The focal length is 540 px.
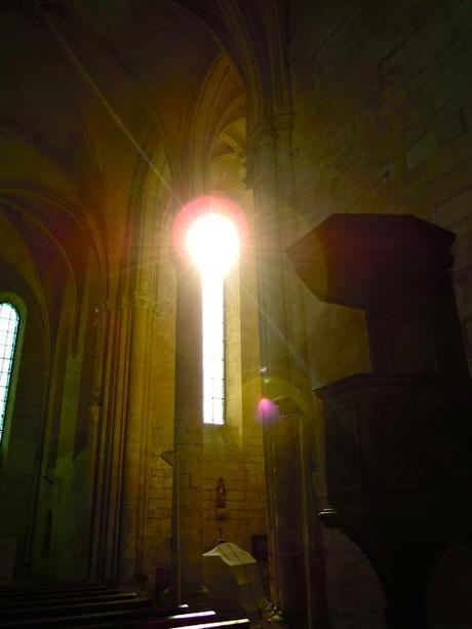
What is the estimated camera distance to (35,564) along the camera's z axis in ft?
46.1

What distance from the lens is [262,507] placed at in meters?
11.9

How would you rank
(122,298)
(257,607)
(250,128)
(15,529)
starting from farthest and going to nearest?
1. (15,529)
2. (122,298)
3. (257,607)
4. (250,128)

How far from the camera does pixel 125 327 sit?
37.2 ft

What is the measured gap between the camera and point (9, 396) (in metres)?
16.3

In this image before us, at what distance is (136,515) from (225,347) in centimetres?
456

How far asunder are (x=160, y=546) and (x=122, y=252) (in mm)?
6067

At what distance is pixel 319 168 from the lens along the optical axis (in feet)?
16.9

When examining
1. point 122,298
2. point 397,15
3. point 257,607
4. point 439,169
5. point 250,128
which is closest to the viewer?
point 439,169

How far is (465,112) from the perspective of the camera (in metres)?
3.53

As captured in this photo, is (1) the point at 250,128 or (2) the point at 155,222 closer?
(1) the point at 250,128

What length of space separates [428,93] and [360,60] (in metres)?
1.11

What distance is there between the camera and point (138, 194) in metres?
11.7

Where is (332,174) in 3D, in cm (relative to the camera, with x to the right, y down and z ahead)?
(88, -127, 491)

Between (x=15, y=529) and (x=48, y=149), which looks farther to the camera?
(x=15, y=529)

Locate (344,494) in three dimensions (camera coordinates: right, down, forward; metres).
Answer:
(0.57, 0.95, 2.86)

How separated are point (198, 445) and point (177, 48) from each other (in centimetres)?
660

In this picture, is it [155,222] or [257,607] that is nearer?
[257,607]

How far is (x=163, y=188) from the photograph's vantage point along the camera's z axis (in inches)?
460

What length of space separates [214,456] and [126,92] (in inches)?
298

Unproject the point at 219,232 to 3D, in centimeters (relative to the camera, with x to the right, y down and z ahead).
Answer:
(-41, -199, 1313)

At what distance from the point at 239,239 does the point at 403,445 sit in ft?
35.5

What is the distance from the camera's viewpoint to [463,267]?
3.35 meters
